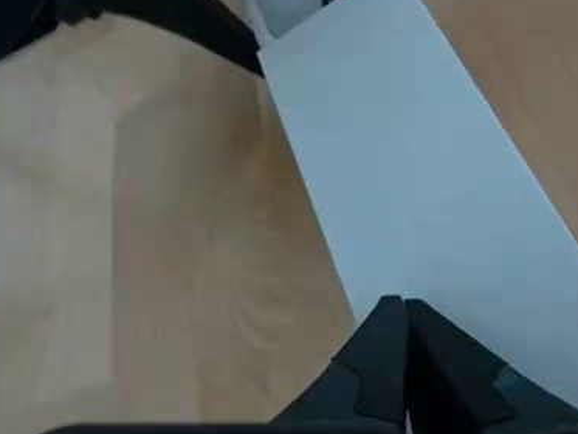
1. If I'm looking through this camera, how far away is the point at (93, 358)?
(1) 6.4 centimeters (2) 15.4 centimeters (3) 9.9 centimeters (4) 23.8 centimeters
(4) 23.8 centimeters
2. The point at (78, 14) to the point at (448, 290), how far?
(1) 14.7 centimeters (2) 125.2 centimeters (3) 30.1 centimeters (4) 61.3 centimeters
(1) 14.7 centimeters
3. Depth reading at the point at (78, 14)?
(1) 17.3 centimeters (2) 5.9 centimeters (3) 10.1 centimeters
(1) 17.3 centimeters
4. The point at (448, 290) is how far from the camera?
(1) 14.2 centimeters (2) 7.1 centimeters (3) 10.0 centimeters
(3) 10.0 centimeters
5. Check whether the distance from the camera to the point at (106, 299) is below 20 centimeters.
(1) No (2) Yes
(1) No
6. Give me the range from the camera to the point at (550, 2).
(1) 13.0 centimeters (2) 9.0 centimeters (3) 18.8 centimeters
(3) 18.8 centimeters
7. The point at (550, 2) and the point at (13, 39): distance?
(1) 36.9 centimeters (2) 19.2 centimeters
(2) 19.2 centimeters
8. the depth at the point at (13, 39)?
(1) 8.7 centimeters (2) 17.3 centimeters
(2) 17.3 centimeters
